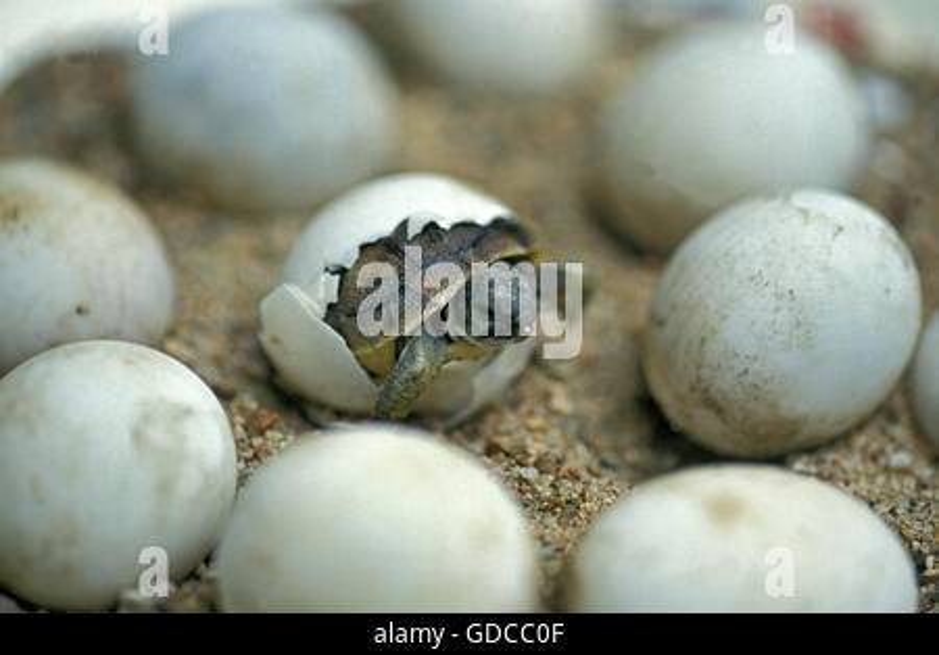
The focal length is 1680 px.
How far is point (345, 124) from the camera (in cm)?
29.0
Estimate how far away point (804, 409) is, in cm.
23.3
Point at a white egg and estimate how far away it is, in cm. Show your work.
Position in the image: (741, 549)
Endpoints: (579, 549), (904, 549)
Size in the image = 904 − 579 = 325 px
Real size ≈ 3.8 cm
Distance from the camera = focal length × real size ÷ size in the image = 1680 × 3.8 ÷ 325 = 19.6 cm
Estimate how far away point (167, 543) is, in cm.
20.6
